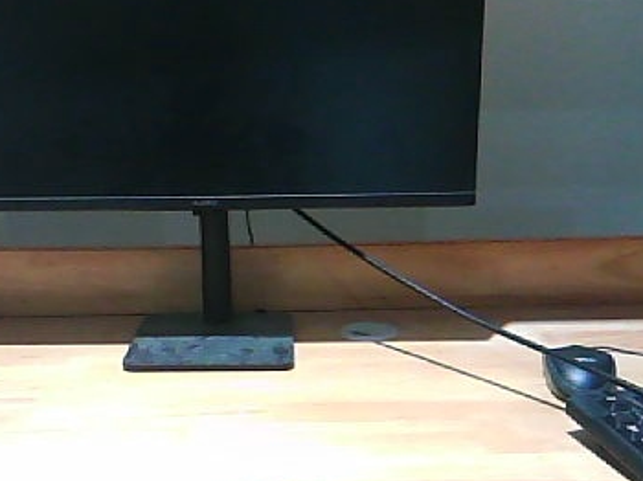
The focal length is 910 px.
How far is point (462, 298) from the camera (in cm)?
109.7
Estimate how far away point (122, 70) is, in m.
0.879
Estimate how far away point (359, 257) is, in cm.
109.0
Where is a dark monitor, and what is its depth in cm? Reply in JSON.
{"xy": [204, 54], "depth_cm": 87.6}
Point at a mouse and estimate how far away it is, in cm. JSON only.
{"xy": [579, 368], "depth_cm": 82.4}
